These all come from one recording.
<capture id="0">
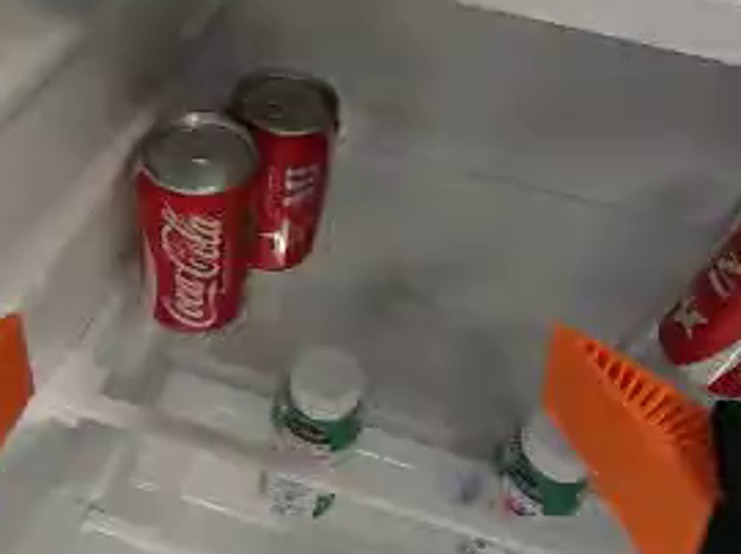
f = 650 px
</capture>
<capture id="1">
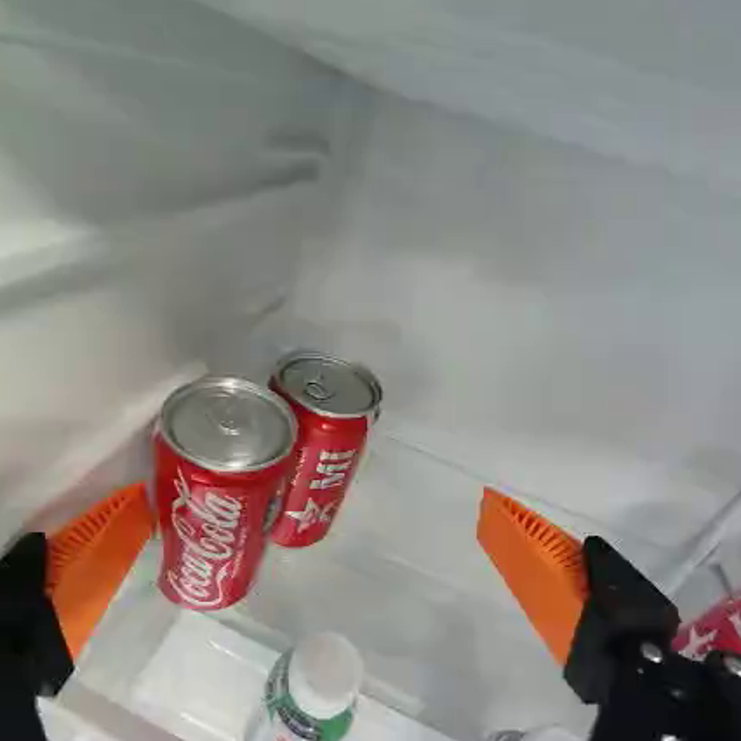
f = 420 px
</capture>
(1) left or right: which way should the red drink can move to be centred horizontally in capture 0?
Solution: right
